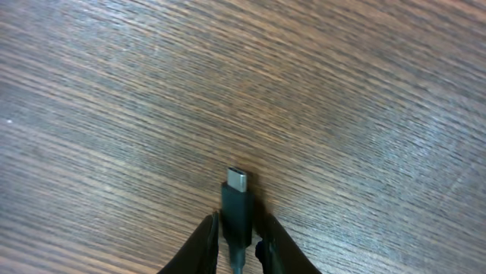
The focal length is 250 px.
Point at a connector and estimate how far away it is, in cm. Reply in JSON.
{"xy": [237, 197], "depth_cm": 8.8}
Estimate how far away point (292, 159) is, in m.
0.09
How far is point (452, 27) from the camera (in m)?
0.07
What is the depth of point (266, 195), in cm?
9.1
